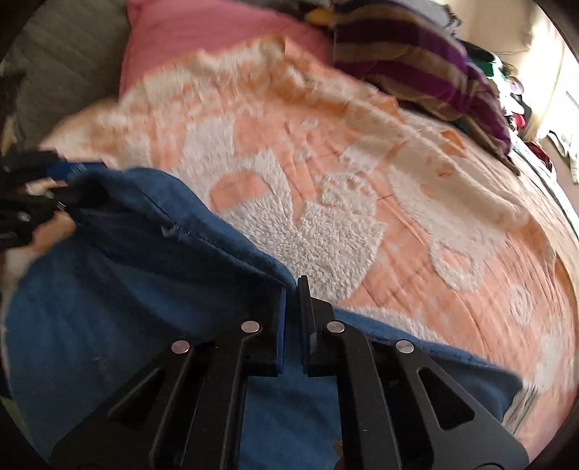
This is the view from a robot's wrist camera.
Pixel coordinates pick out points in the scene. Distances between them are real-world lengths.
Pixel (222, 292) to pixel (313, 369), how far?
Answer: ~8 centimeters
Which one is closer to the lens, pixel (474, 188) or pixel (225, 276), in this image?
Answer: pixel (225, 276)
Tell me the distance from the viewpoint to pixel (222, 292).
Answer: ~13 centimeters
